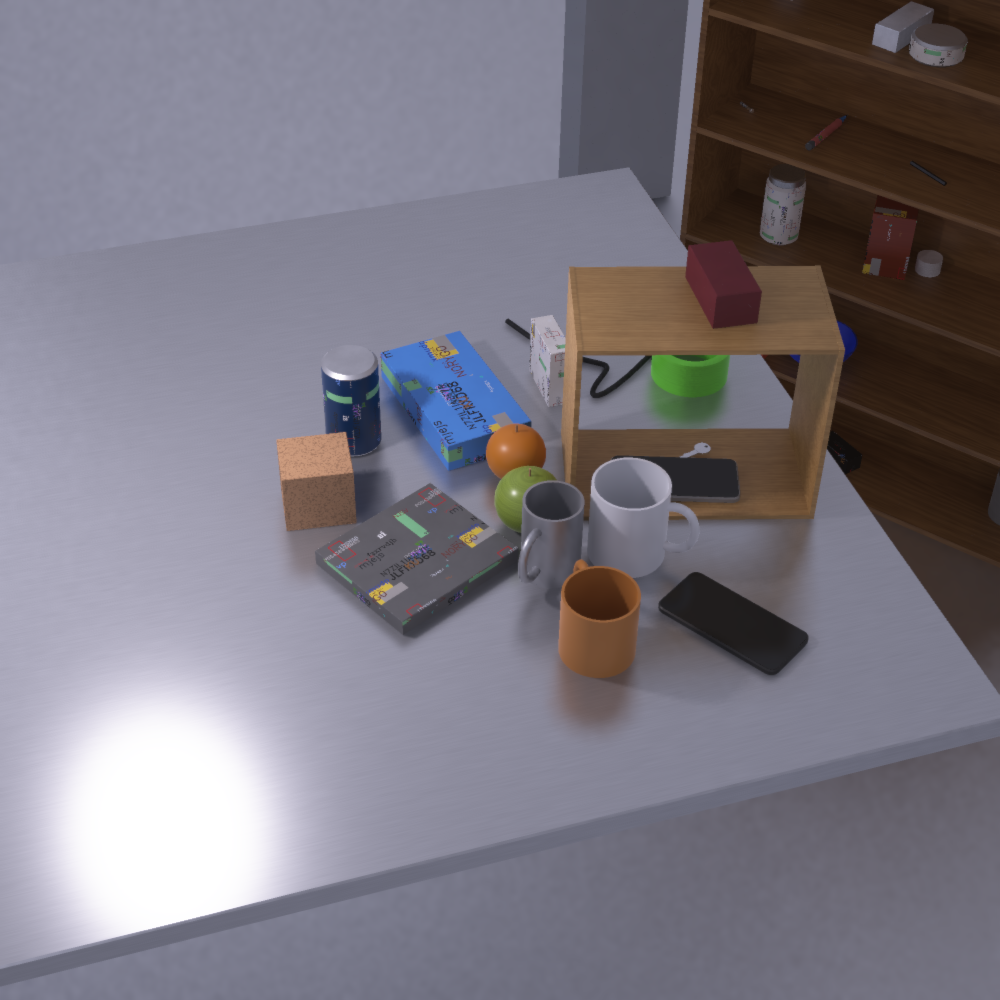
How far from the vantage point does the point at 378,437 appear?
2.019 meters

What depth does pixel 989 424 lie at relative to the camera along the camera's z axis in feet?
9.852

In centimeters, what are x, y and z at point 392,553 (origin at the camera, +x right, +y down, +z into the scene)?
(-11.8, 5.9, 186.5)

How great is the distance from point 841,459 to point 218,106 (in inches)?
76.50

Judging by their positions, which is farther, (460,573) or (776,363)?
(776,363)

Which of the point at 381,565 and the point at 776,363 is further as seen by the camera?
the point at 776,363

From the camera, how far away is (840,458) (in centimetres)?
322.0

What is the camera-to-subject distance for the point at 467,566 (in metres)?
1.851

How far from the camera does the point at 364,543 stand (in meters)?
1.876

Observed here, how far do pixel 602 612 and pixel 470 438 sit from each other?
0.980 feet

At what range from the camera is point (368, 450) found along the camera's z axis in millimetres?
2014

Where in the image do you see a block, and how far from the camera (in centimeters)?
[723, 284], 179.6 centimeters

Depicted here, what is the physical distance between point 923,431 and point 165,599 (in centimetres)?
161.5

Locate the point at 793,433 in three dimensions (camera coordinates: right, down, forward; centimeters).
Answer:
(35.1, -8.0, 203.0)

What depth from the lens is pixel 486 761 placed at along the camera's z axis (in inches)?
65.97

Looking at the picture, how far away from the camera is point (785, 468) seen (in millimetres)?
2003

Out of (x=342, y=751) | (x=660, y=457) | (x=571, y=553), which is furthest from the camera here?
(x=660, y=457)

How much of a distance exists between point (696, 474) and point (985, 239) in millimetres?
1198
